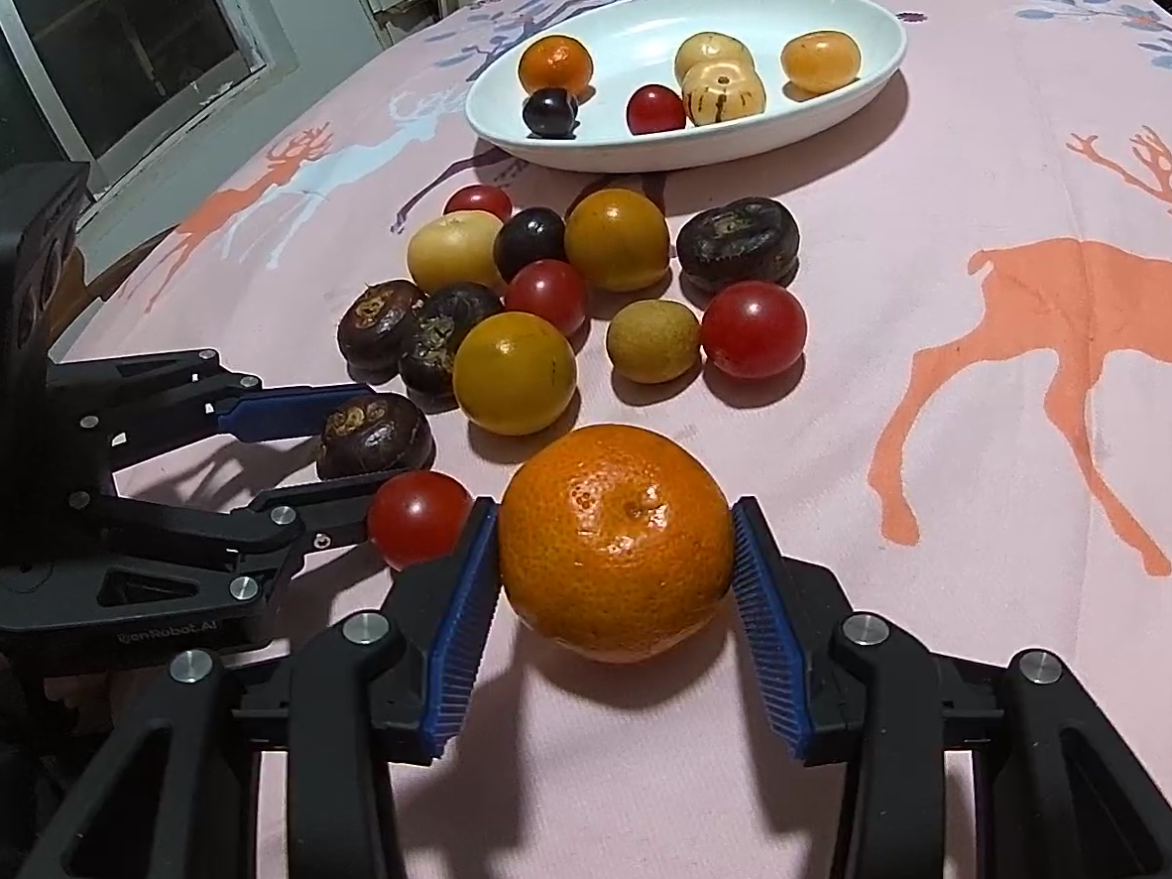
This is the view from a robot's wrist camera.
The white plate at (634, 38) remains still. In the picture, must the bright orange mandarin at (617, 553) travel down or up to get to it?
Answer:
up
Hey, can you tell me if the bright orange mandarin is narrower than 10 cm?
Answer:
yes
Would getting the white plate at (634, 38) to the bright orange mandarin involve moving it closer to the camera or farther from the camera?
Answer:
closer
